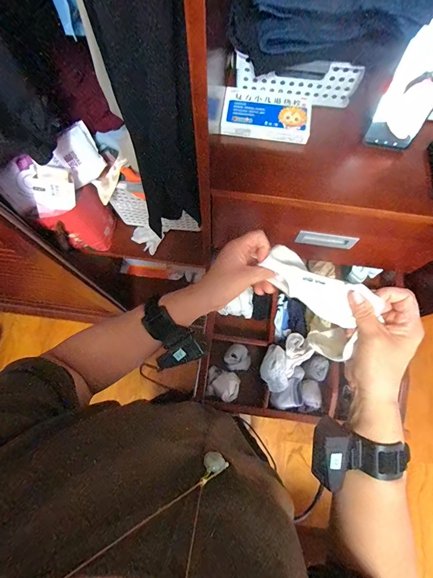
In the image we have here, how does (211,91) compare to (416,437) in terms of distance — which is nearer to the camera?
(211,91)

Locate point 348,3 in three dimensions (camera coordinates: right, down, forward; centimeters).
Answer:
(15.2, -33.0, 34.2)

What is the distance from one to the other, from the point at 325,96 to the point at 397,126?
127mm

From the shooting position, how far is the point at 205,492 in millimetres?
261

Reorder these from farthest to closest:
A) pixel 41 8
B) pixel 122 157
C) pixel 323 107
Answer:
1. pixel 122 157
2. pixel 323 107
3. pixel 41 8

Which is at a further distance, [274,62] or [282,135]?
[282,135]

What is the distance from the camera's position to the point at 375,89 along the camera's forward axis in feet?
1.503

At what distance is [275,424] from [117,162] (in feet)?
3.631

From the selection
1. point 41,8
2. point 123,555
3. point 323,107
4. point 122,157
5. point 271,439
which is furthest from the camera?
point 271,439

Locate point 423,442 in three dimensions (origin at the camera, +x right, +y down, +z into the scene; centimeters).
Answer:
(82.9, 61.4, 118.7)

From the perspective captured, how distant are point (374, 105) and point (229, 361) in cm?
51.7

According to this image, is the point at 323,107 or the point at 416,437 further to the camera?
the point at 416,437

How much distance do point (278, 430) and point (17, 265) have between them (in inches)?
50.90

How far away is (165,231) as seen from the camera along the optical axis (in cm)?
80.3

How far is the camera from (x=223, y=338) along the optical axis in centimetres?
64.5

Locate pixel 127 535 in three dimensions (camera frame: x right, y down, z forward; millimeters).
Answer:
(-61, 169, 203)

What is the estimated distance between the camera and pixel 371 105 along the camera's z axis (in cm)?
46.8

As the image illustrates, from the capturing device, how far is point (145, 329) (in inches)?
15.27

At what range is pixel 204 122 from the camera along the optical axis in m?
0.356

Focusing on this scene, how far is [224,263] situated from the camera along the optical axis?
0.372m

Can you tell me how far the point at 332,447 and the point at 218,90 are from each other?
544 millimetres

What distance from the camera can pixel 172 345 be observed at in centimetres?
39.4

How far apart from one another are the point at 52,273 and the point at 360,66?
1320 millimetres
